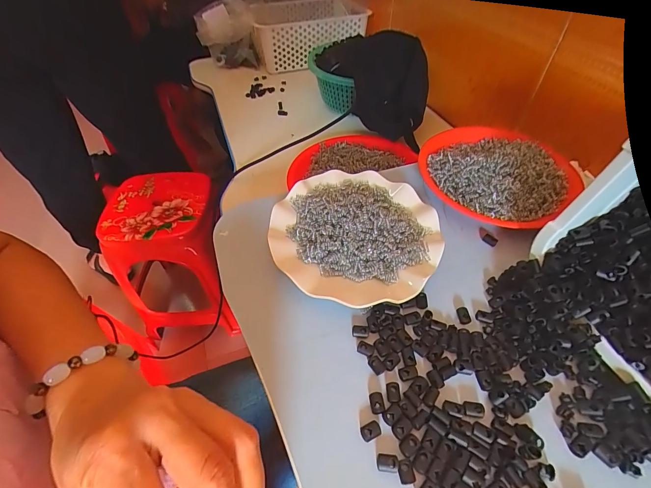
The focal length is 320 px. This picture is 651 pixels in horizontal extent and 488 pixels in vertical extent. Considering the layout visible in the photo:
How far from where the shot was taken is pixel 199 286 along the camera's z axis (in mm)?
1156

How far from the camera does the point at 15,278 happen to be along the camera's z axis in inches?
10.76

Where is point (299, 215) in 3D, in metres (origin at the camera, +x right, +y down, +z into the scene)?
(-0.029, -0.033, 0.367)

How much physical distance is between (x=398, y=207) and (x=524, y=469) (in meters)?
0.255

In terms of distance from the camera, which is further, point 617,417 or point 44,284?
point 44,284

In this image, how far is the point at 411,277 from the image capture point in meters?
0.317

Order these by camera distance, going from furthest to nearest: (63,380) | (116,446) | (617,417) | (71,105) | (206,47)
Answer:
1. (71,105)
2. (206,47)
3. (617,417)
4. (63,380)
5. (116,446)

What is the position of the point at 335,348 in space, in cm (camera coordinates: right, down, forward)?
(0.9, 9.6, 29.5)

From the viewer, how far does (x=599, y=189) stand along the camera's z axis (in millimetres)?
266

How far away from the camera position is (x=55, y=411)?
19.1cm

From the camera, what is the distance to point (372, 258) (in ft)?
1.080

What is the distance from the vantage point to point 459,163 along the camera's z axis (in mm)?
405

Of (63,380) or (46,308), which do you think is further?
(46,308)

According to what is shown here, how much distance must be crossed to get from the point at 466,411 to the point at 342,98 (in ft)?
1.781

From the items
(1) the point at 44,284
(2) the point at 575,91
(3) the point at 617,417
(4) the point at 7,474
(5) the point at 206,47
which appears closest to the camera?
(4) the point at 7,474

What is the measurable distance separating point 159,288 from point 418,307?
1109 mm

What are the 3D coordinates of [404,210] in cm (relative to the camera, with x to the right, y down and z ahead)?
(9.2, -3.9, 37.2)

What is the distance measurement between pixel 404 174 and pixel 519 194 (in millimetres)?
141

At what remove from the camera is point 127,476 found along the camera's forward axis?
0.464 feet

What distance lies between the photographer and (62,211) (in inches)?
41.18

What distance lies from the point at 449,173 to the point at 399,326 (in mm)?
210

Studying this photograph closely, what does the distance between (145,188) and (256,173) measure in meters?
0.436

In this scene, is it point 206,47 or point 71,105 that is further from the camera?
point 71,105
